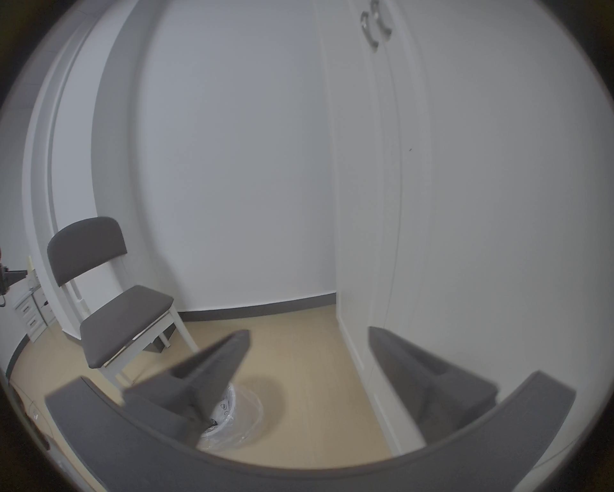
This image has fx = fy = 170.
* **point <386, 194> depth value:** 29 cm
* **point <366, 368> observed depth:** 45 cm
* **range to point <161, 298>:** 47 cm
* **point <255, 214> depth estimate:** 79 cm
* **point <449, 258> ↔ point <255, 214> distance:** 78 cm
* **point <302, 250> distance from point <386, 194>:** 64 cm
